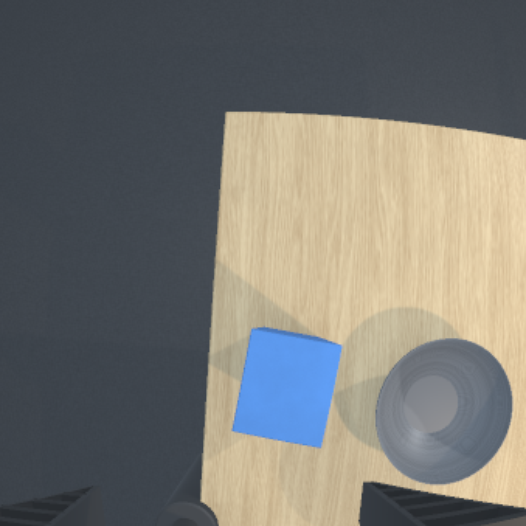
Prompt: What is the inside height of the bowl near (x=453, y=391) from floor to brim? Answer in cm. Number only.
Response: 7

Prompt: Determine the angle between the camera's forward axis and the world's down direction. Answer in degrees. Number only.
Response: 8

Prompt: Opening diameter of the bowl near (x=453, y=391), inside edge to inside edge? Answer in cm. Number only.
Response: 18

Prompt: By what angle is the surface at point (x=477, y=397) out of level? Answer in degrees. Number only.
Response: 41

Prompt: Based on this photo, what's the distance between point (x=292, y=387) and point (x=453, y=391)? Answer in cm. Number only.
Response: 34

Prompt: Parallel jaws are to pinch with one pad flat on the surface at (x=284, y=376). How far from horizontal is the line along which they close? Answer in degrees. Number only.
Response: 90

